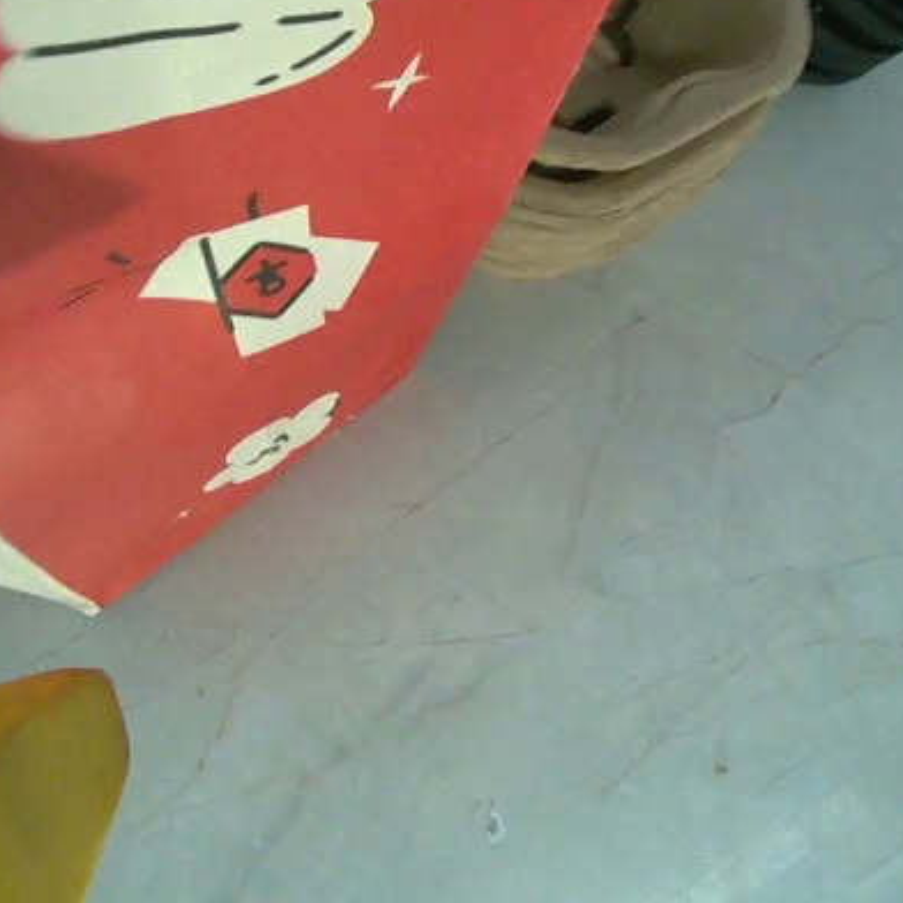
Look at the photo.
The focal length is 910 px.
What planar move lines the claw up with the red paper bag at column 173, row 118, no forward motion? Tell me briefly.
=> Shift it 3.5 cm to the left and 5.7 cm up.
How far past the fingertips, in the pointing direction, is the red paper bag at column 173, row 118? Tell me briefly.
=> Close to 1.6 cm.
